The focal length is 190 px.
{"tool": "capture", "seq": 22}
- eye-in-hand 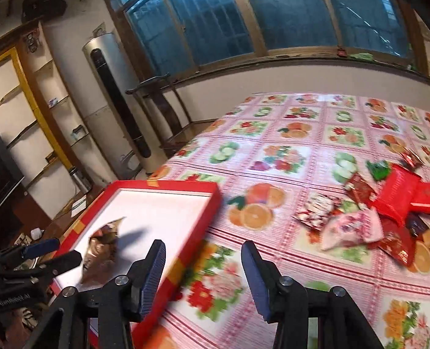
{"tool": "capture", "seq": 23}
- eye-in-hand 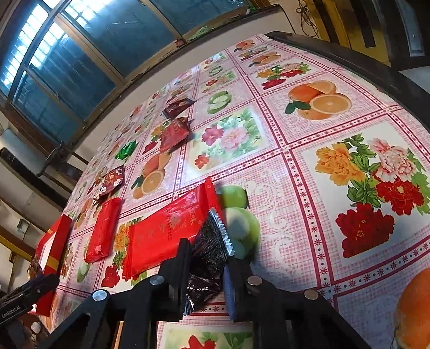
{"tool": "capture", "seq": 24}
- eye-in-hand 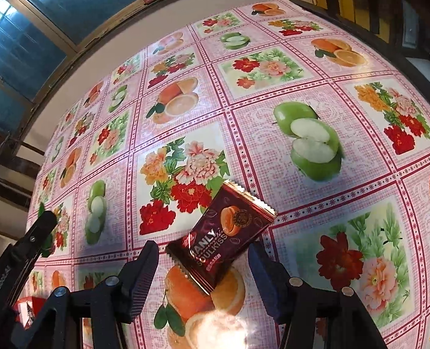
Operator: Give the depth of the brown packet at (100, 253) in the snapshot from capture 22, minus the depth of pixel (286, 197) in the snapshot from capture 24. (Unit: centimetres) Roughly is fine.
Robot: 5 cm.
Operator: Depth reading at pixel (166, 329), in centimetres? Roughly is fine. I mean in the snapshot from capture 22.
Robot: 14 cm.
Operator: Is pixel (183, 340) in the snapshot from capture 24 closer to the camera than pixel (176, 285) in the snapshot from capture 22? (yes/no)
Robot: Yes.
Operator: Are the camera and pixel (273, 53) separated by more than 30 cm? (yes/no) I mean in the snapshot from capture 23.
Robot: Yes.
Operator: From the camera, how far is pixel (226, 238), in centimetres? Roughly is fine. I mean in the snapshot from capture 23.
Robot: 10 cm.
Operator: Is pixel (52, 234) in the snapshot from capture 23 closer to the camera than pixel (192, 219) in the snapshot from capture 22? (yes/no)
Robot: No.
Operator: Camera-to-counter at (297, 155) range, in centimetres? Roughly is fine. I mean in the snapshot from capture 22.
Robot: 32 cm.
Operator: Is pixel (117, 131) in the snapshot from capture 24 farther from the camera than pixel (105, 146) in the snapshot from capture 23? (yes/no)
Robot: No.
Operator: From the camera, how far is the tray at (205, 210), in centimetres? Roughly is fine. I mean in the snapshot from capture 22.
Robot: 23 cm.
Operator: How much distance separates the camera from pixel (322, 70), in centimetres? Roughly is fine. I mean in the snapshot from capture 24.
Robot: 17 cm.
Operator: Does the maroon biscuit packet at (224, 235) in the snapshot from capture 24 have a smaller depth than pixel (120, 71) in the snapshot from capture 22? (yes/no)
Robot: Yes.
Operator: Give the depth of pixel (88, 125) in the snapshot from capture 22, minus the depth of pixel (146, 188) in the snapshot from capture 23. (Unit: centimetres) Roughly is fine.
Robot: 140 cm.
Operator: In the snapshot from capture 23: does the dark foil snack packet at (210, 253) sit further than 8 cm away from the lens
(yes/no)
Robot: Yes.
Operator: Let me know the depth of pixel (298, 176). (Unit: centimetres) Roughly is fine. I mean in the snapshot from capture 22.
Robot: 28 cm.
